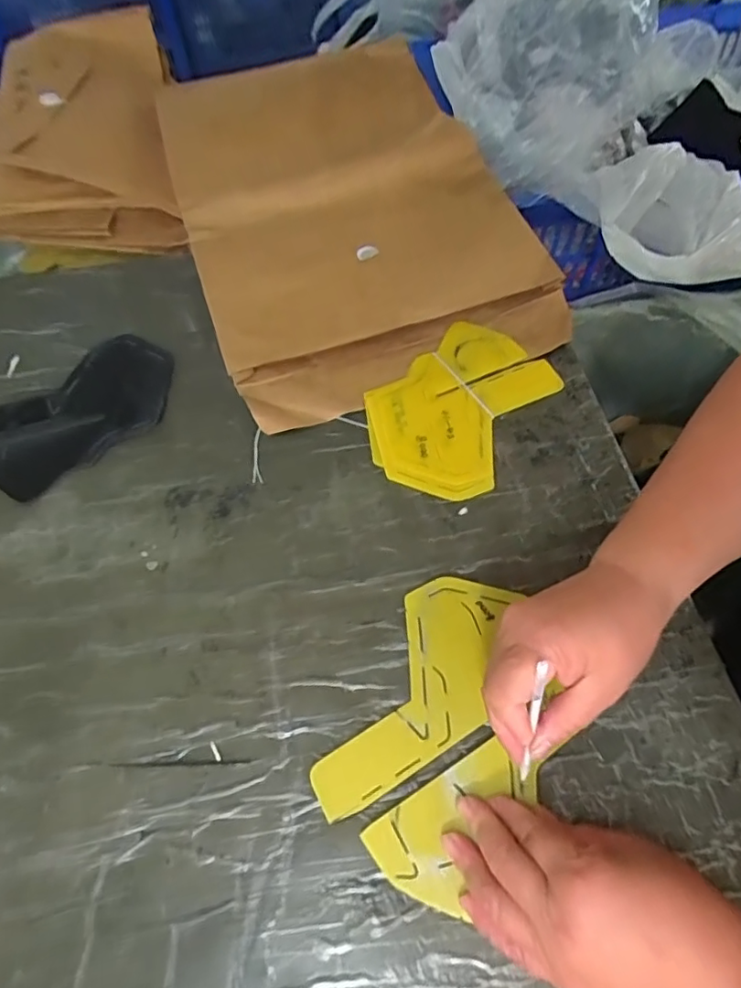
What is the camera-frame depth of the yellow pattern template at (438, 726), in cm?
37.7
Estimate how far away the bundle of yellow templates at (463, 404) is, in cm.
52.6
